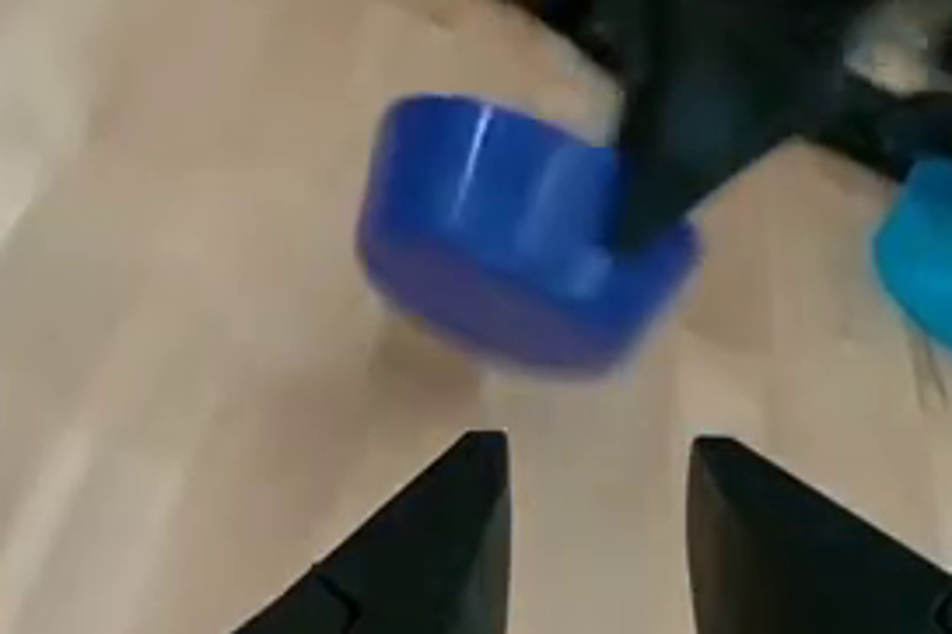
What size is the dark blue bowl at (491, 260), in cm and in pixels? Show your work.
True span ≈ 9.7 cm
Edge pixels: (373, 183), (669, 301)
Span in pixels = √((669 - 373)² + (301 - 183)²) = 319 px
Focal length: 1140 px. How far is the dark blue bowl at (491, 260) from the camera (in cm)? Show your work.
Depth = focal length · true span / span in pixels = 1140 · 9.7 / 319 = 34.7 cm
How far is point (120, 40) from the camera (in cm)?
50.0
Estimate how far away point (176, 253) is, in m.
0.438
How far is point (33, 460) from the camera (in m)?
0.362
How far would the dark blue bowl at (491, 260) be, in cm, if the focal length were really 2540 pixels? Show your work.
Depth = focal length · true span / span in pixels = 2540 · 9.7 / 319 = 77.2 cm
